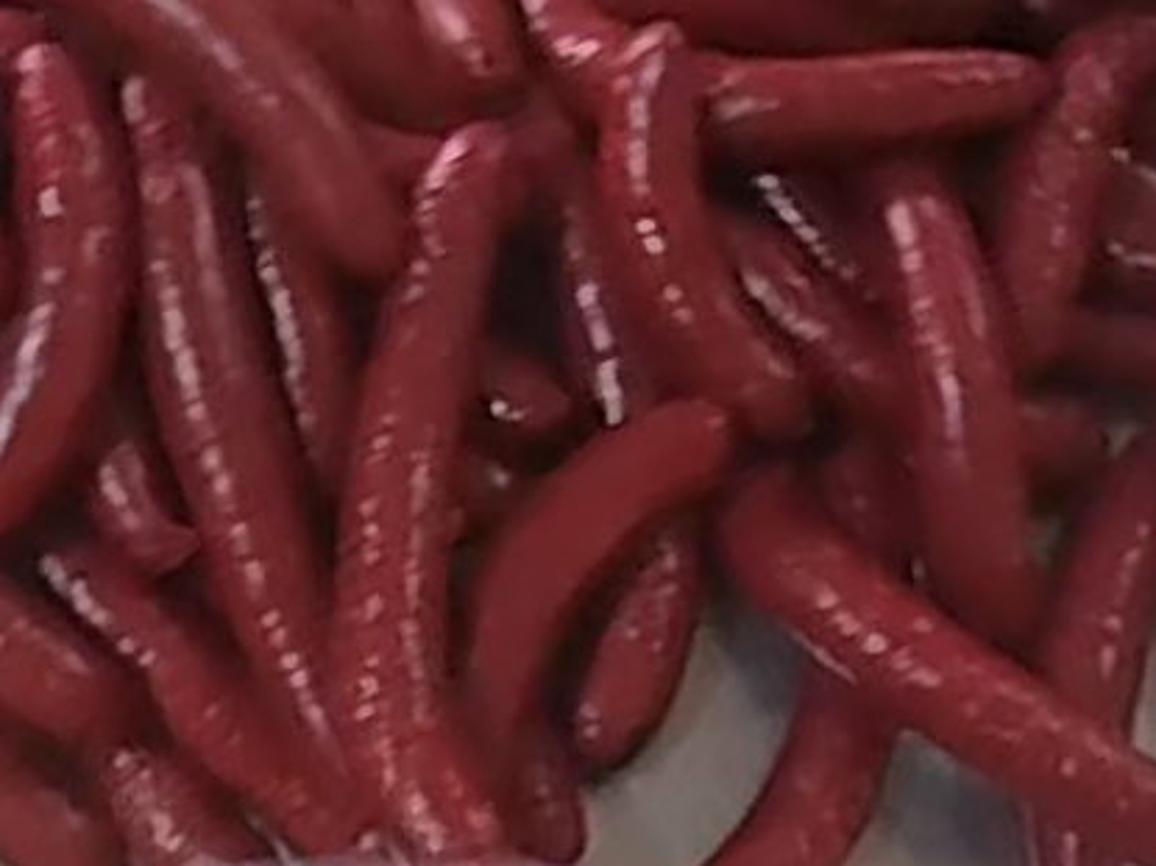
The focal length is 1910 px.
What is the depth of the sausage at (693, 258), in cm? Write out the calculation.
Edges: (635, 31), (770, 436)
Actual size ≈ 15.6 cm
Size in pixels = √((770 − 635)² + (436 − 31)²) = 427 px
Depth = focal length × actual size / size in pixels = 1910 × 15.6 / 427 = 69.8 cm
